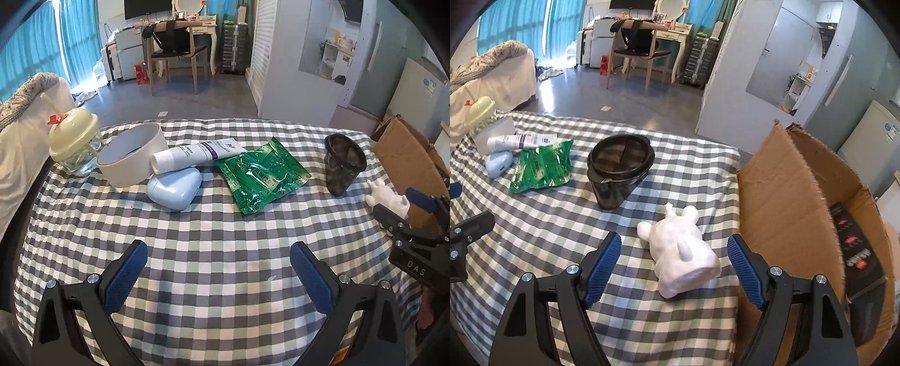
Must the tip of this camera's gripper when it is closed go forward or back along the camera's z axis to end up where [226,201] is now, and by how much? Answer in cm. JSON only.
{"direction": "forward", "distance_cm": 3.7}

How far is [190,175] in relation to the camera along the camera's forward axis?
0.533 ft

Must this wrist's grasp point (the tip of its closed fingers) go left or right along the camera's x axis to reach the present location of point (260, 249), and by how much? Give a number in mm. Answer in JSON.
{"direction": "right", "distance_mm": 36}

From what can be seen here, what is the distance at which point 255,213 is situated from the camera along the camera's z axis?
0.533 feet

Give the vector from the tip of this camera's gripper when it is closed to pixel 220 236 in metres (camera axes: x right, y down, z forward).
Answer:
(0.002, 0.003, 0.017)

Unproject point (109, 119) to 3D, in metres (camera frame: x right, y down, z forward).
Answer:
(-0.975, -0.656, 1.228)

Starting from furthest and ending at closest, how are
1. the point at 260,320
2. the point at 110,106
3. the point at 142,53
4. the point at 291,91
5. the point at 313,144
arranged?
1. the point at 142,53
2. the point at 110,106
3. the point at 291,91
4. the point at 313,144
5. the point at 260,320

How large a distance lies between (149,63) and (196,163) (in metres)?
1.63

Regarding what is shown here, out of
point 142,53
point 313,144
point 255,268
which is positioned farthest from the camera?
point 142,53

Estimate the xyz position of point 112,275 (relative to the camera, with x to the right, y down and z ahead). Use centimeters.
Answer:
(-5.1, 3.9, 6.5)

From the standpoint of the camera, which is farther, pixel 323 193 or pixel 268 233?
pixel 323 193

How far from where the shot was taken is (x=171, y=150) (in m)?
0.15

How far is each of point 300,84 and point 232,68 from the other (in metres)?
1.25

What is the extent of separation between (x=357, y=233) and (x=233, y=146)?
0.595 ft

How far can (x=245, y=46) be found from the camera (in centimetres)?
149.3

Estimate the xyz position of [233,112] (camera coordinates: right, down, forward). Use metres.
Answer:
(0.117, -0.625, 1.236)

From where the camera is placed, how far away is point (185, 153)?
0.16m

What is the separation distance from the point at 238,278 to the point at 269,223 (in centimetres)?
5.8

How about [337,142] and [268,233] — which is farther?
[337,142]

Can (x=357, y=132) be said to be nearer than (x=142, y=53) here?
Yes

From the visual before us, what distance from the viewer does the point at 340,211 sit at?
16.0 centimetres

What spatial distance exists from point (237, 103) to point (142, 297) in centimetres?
149.9

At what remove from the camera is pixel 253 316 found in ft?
0.35

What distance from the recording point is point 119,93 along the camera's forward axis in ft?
5.19

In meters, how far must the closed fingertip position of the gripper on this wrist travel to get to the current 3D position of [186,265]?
0.04

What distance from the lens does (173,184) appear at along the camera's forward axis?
0.15 meters

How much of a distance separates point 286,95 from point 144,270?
1269mm
